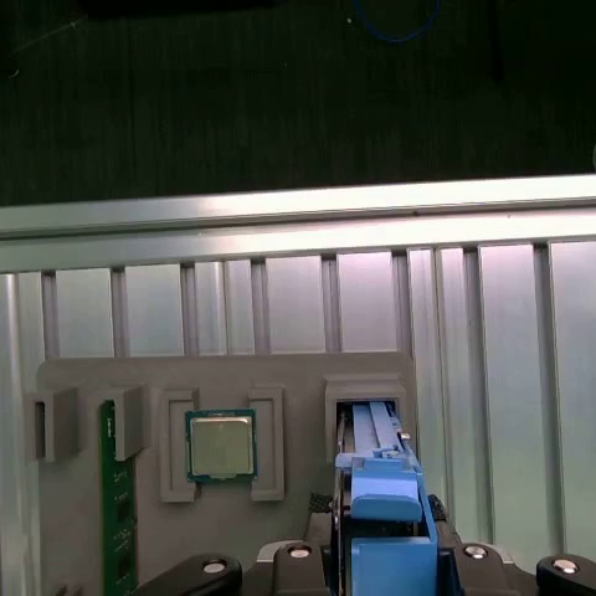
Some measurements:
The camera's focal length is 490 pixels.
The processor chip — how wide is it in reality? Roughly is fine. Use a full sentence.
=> The processor chip is approximately 3 cm in width.
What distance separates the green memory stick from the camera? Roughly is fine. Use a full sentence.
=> The depth of the green memory stick is 24 cm.
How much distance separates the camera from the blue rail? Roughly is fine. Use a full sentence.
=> The distance between the lens and the blue rail is 12 cm.
